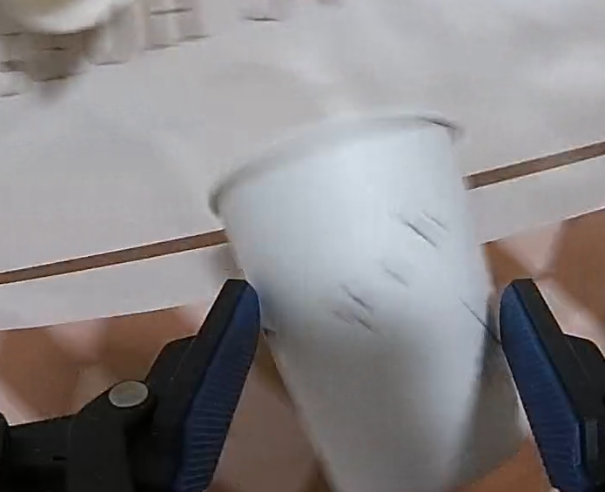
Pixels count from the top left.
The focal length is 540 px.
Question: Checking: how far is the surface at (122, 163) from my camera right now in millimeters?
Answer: About 221 mm.

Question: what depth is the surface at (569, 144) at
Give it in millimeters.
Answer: The camera is 199 mm from the surface at (569, 144).

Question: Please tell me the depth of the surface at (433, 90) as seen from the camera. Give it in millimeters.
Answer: 201 mm or so.

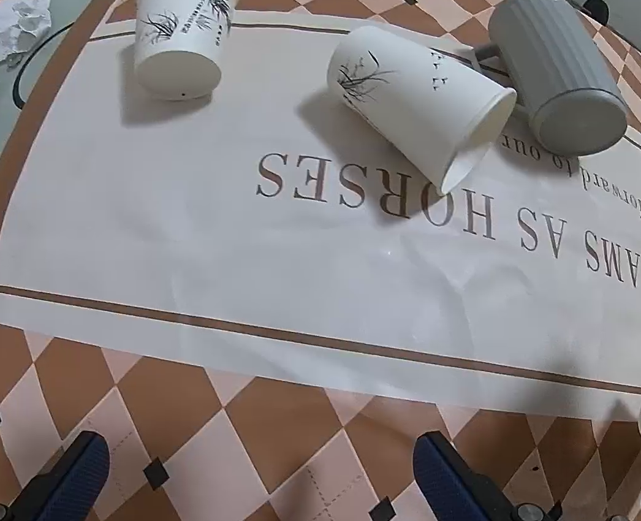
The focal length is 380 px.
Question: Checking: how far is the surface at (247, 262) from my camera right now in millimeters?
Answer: About 198 mm.

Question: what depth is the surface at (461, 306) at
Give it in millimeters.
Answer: The camera is 200 mm from the surface at (461, 306).

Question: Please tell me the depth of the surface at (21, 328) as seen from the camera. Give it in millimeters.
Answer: 176 mm or so.

